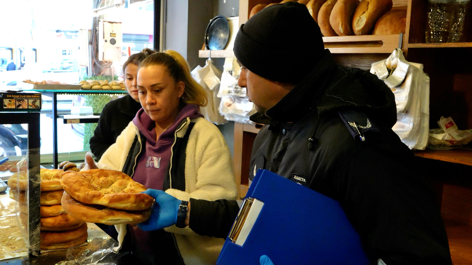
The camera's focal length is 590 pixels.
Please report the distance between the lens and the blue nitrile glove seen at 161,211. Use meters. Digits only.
1.845
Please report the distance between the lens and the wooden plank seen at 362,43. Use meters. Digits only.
2.829
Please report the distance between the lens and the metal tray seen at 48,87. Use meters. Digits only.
3.769
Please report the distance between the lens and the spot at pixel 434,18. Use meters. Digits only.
2.520
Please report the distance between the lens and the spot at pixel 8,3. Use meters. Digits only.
4.121
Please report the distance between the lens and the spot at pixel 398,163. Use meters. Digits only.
1.469
